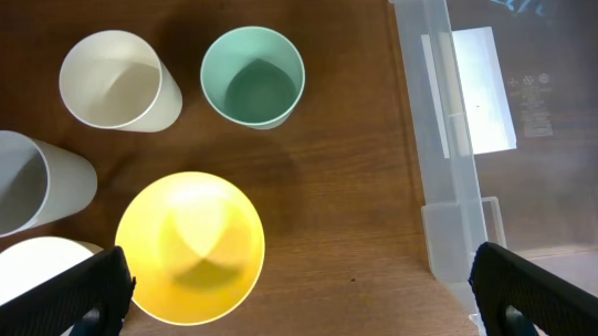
Prompt: Along the gripper's forward direction, how far do the fingertips have left to the yellow bowl located at (x=190, y=248)?
Response: 0.180 m

Prompt: how far the grey cup located at (x=11, y=184) from gripper fingers
Response: 0.330 m

Prompt: Relative to my fingertips, how far to the side is the yellow bowl located at (x=190, y=248)?
Response: 0.105 m to the left

Prompt: How far is it from the fingertips to the cream cup located at (x=117, y=80)?
Response: 0.298 m

Prompt: hmm, the green cup located at (x=251, y=75)... left of my hand or right?
Response: left

Prompt: How far into the scene is the green cup located at (x=251, y=75), counting from the camera?
Response: 0.349 m

